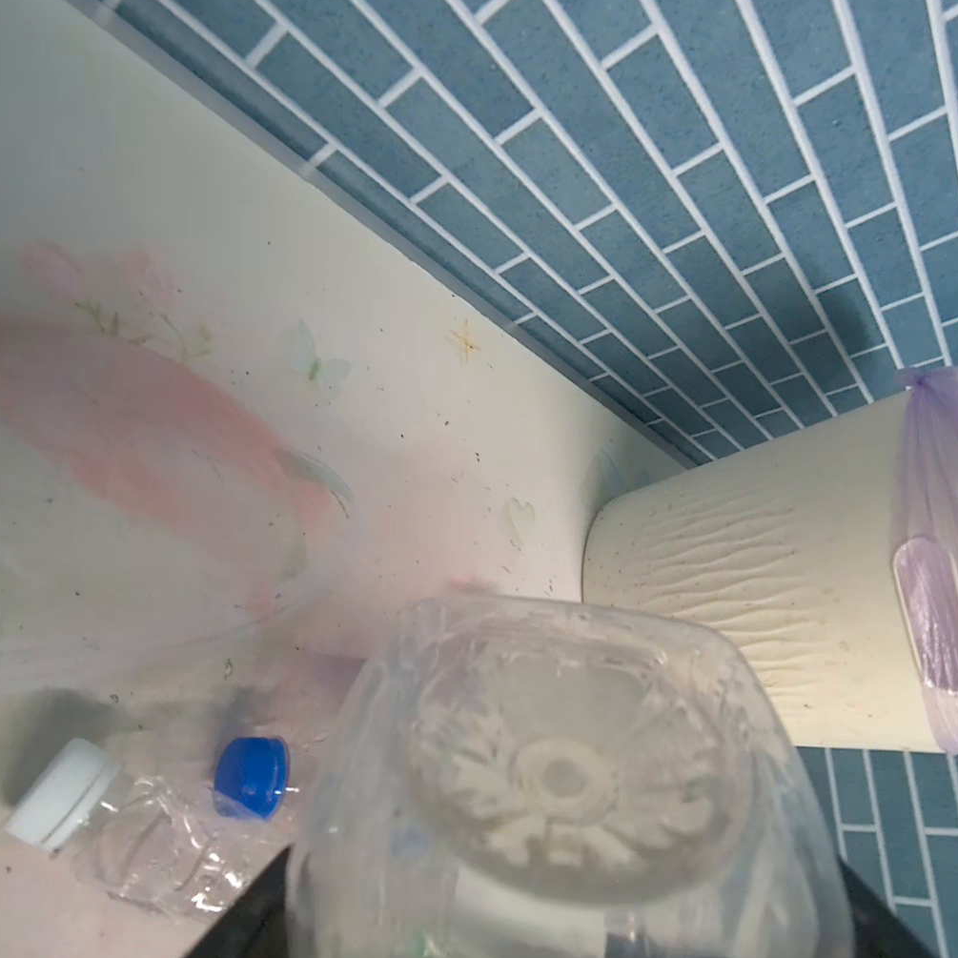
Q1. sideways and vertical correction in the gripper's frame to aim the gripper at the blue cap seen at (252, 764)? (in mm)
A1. Left 121 mm; down 124 mm

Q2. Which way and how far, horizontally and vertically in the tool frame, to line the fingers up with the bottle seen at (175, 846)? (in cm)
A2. Left 15.5 cm; down 15.5 cm

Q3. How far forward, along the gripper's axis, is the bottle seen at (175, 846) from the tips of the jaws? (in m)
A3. 0.120 m

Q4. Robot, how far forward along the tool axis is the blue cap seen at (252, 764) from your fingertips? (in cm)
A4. 13.2 cm

